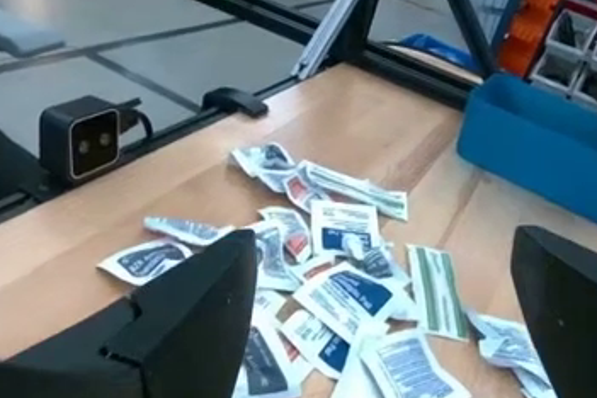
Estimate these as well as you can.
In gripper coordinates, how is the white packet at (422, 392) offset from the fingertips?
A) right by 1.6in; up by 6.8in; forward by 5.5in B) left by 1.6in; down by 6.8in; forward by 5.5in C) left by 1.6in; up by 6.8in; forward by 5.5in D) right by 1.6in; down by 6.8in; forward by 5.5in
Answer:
D
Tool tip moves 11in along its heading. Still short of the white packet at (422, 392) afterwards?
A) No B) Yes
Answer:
A
